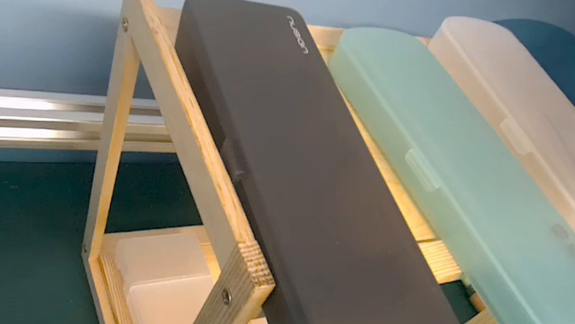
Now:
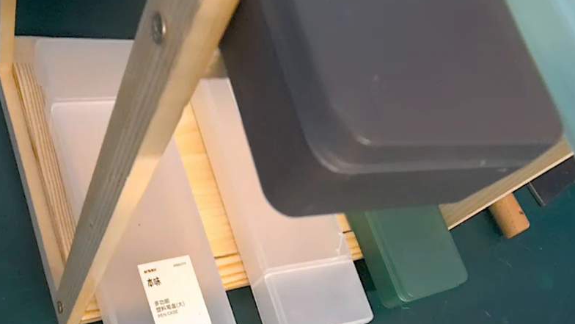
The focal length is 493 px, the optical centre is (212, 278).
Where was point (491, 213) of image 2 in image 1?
out of view
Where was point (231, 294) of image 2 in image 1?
out of view
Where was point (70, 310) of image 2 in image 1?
out of view
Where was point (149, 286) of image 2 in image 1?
out of view
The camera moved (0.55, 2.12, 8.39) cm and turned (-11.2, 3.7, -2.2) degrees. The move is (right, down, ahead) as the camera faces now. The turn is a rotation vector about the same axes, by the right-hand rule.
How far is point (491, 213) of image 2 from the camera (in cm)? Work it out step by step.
Match in image 1: out of view, so can't triangulate
Depth: about 47.3 cm
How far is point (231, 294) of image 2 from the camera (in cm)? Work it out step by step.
Match in image 1: out of view, so can't triangulate
Depth: about 33.7 cm
